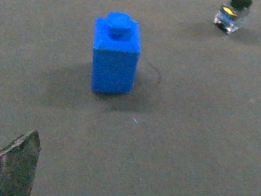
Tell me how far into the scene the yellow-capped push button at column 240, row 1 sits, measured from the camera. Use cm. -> Approximately 39.4cm.
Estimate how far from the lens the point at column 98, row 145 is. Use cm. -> The point at column 98, row 145 sits about 29.6cm away.
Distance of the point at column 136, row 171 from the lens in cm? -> It's 28.6cm away.
